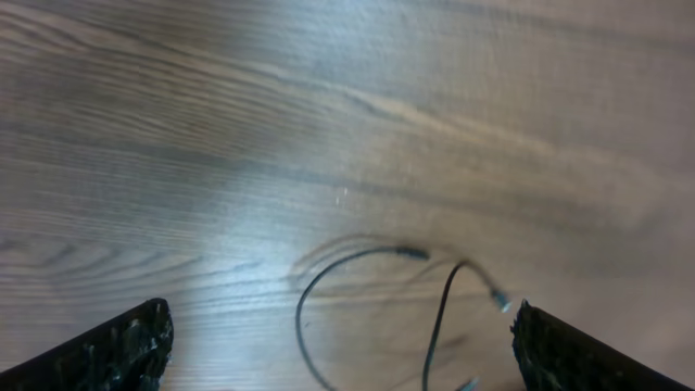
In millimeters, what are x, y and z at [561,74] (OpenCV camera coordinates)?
(187, -107, 307)

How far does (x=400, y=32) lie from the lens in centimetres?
26.2

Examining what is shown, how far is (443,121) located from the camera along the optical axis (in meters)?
0.30

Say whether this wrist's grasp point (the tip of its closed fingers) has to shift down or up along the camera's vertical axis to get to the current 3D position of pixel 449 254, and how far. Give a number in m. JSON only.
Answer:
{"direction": "down", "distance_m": 0.026}

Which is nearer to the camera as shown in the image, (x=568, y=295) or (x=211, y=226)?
(x=211, y=226)

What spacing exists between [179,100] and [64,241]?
0.474 feet

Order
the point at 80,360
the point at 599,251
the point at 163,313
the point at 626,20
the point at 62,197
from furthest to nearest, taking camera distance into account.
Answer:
the point at 599,251
the point at 626,20
the point at 62,197
the point at 163,313
the point at 80,360

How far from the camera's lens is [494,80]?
29.5cm

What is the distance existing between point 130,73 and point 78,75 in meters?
0.03

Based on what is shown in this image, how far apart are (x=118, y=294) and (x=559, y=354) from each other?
33.1 cm

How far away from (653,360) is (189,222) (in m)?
0.70

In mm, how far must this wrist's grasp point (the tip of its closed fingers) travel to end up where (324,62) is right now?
211

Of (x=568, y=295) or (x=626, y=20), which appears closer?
(x=626, y=20)

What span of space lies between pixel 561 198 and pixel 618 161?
0.07 metres

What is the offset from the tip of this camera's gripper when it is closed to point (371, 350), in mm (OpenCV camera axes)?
(27, 139, 299)

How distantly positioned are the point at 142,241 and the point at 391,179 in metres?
0.21

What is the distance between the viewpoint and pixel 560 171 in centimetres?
35.1

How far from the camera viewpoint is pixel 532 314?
0.09m

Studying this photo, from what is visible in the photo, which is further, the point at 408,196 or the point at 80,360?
the point at 408,196

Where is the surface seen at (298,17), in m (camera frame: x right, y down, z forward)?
(-0.035, -0.123, 0.243)

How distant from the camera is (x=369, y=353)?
39.6cm

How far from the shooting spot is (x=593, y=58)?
1.009 feet

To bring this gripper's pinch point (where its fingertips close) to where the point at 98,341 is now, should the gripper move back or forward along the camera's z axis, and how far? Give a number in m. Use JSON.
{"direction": "back", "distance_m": 0.027}

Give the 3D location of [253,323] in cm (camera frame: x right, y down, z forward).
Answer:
(-9.2, 12.3, 34.2)

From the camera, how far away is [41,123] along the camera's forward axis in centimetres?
23.4

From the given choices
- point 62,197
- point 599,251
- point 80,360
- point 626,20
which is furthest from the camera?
point 599,251

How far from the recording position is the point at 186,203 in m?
0.28
